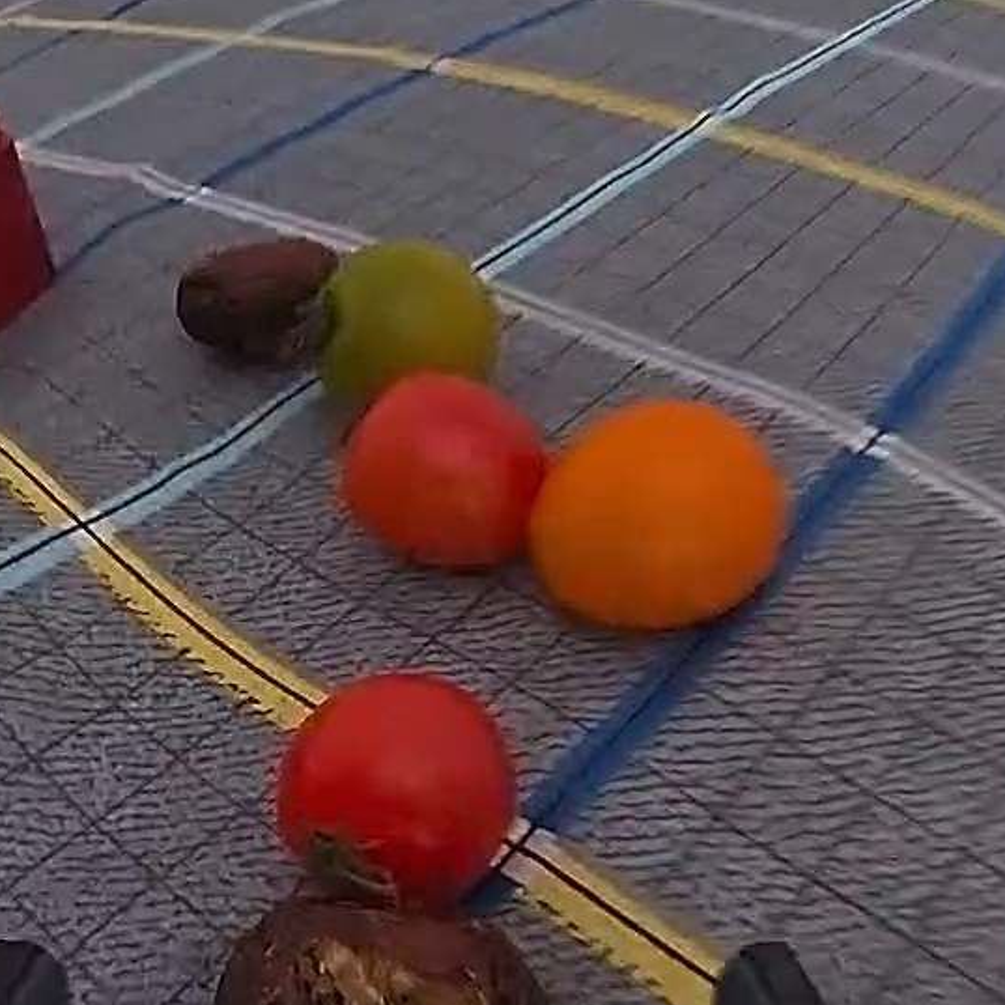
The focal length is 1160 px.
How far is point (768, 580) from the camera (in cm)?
18.3
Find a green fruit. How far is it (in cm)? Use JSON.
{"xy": [400, 305], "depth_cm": 20.1}
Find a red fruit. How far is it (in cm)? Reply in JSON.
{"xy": [443, 466], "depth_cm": 17.9}
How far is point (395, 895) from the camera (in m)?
0.135
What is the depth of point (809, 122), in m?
0.300
